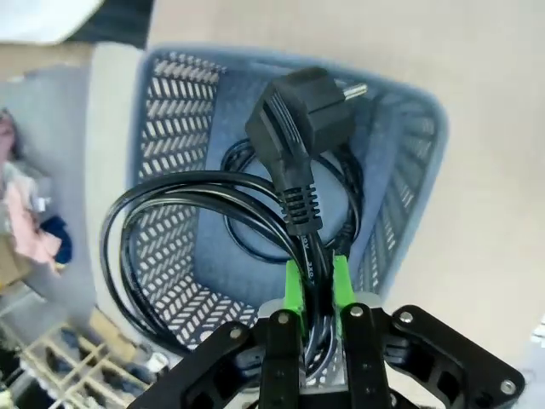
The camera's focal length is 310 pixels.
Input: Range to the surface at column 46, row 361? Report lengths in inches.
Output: 89.4
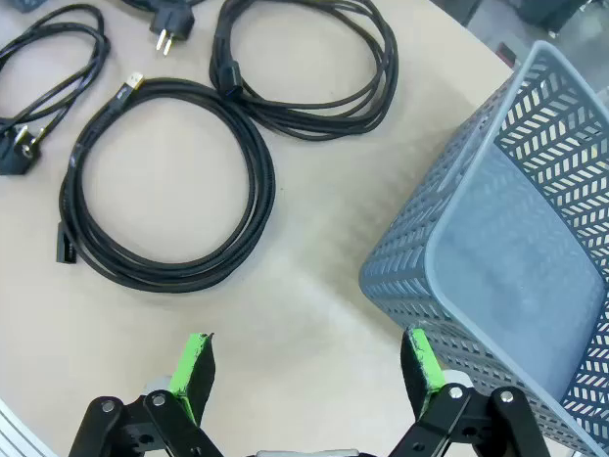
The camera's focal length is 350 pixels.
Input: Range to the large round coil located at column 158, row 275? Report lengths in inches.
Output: 8.9
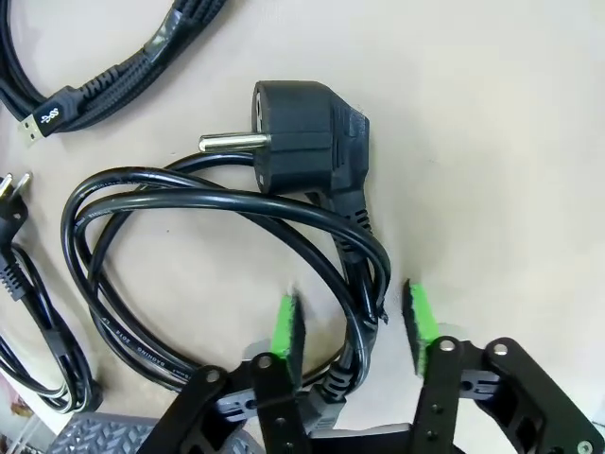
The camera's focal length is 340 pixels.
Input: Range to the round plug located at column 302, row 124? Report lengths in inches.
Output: 3.7
